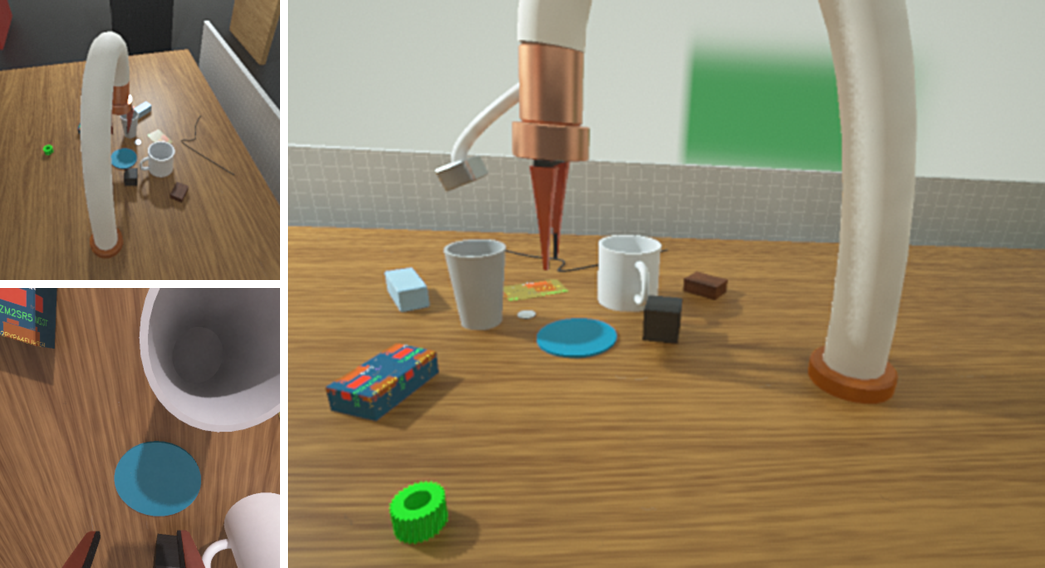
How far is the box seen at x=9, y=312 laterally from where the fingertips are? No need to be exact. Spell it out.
Three inches left.
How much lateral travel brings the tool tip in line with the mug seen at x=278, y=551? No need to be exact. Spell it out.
Four inches right.
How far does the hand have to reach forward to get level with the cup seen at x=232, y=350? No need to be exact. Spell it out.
Three inches.
